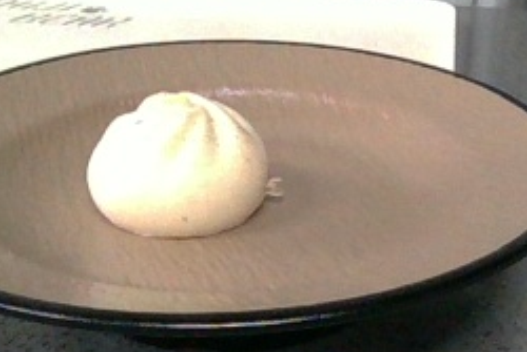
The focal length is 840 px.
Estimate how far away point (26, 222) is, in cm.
26.2
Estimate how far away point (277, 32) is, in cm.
57.6
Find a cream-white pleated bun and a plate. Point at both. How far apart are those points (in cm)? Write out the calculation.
Cream-white pleated bun: pixel (176, 169), depth: about 25.1 cm
Plate: pixel (424, 180), depth: about 29.6 cm
Offset in the image plane: about 7.9 cm
Depth offset = 29.6 - 25.1 = 4.5 cm
Straight-line distance = sqrt(offset in the image plane^2 + depth offset^2) = sqrt(7.9^2 + 4.5^2) = 9.1 cm
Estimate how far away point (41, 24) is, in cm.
61.0
